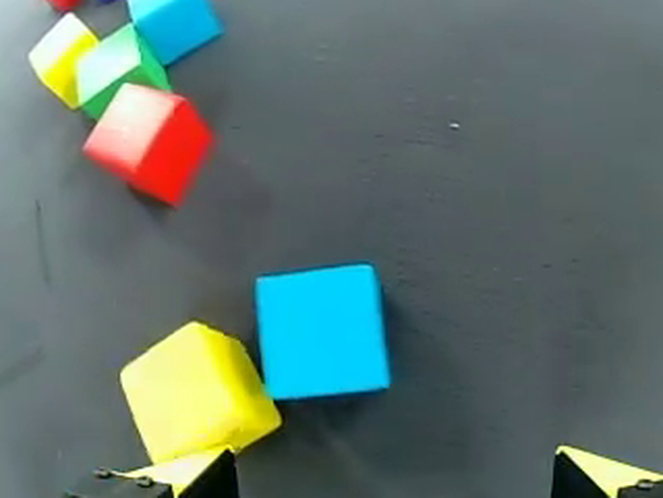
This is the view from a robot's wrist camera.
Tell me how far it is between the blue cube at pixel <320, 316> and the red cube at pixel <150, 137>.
About 8.0 centimetres, straight-line.
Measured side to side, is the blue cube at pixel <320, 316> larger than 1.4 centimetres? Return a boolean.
true
